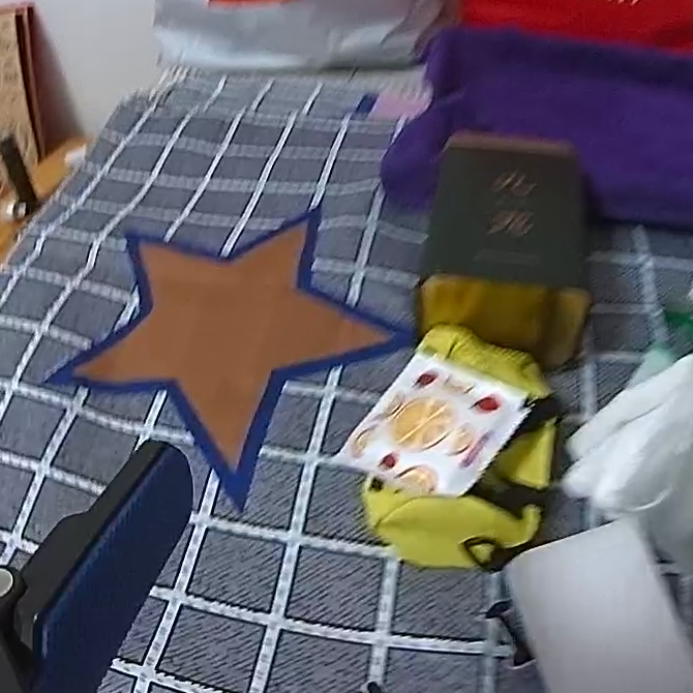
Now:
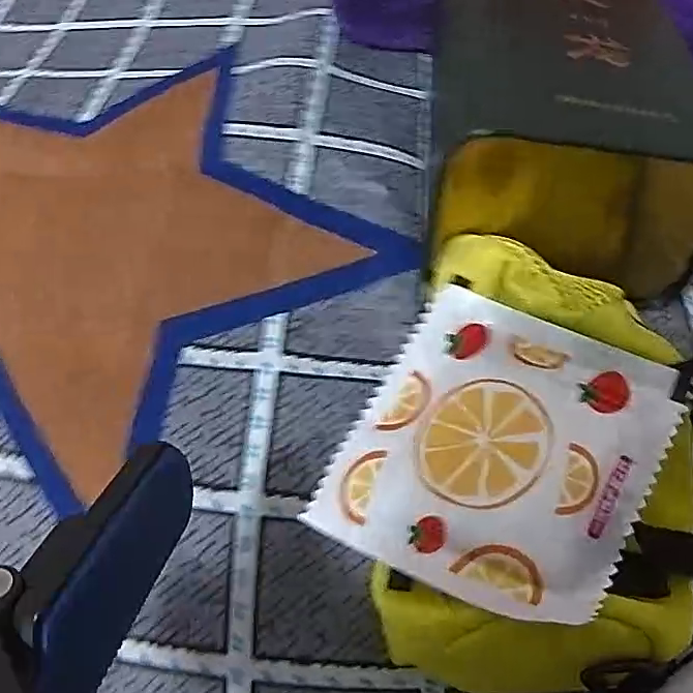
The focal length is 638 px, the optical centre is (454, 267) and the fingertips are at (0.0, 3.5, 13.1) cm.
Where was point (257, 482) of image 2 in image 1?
[317, 448]
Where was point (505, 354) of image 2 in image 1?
[442, 384]
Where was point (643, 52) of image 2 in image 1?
[544, 221]
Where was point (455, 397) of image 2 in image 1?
[414, 403]
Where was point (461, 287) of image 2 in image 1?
[430, 352]
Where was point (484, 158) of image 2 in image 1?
[441, 285]
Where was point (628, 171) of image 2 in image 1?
[538, 293]
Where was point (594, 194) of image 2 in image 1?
[514, 306]
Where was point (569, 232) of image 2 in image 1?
[501, 325]
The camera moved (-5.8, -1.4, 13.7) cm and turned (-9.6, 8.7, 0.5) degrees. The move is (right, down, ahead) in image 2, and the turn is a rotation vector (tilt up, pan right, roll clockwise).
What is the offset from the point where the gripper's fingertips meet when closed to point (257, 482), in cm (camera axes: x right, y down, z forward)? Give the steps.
Match in image 1: (317, 448)
Lens distortion: large, but it has little effect on this depth
Without the rotation = (317, 448) rotated by (9.6, -8.7, -0.5) degrees = (219, 344)
Disparity in y = 344 - 482 = -138 px
Pixels from centre = 344 - 267 = 77 px
Depth = (focal length * move down - pixels from centre * move ahead) / disparity = (638 * (-1.4) - 77 * 13.7) / (-138) = (-893.2 - 1054.9) / (-138) = -1948.1 / (-138) = 14.1 cm
Right of the camera ~ -4.7 cm
Down from the camera ~ 5.1 cm
From the fingertips = (right, down, depth) - fingertips = (-4.7, 5.1, 14.1) - (0.0, 3.5, 13.1) = (-4.7, 1.6, 1.0) cm
If I closed now, would that point be between the fingertips? no
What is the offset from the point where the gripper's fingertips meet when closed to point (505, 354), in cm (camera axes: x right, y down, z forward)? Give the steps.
Match in image 1: (442, 384)
Lens distortion: small
Without the rotation = (442, 384) rotated by (9.6, -8.7, -0.5) degrees = (345, 277)
Disparity in x = 345 - 505 = -160 px
Pixels from centre = 345 - 454 = -109 px
Depth = (focal length * move right - pixels from centre * move ahead) / disparity = (638 * (-5.8) - (-109) * 13.7) / (-160) = (-3700.4 - (-1493.3)) / (-160) = -2207.1 / (-160) = 13.8 cm
Right of the camera = (x - centre x) * depth / focal length = (505 - 454) * 13.8 / 638 = 1.1 cm
Down from the camera = (y - centre y) * depth / focal length = (354 - 267) * 13.8 / 638 = 1.9 cm
From the fingertips = (right, down, depth) - fingertips = (1.1, 1.9, 13.8) - (0.0, 3.5, 13.1) = (1.1, -1.6, 0.7) cm
If I closed now, would that point be between the fingertips? maybe
